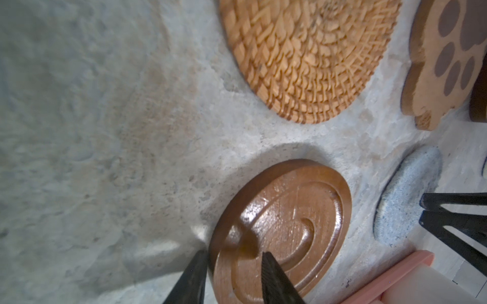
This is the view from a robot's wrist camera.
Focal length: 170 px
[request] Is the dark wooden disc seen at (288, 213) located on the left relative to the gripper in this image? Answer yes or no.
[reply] no
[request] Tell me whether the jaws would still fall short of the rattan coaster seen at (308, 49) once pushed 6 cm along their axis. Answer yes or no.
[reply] no
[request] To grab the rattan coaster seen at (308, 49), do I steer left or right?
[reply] right
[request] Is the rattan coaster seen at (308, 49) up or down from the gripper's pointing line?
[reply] up
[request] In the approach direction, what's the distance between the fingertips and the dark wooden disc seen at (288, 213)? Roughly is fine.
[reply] roughly 2 cm
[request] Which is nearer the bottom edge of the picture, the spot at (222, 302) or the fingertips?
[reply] the spot at (222, 302)
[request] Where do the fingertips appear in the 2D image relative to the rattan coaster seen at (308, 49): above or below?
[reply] below
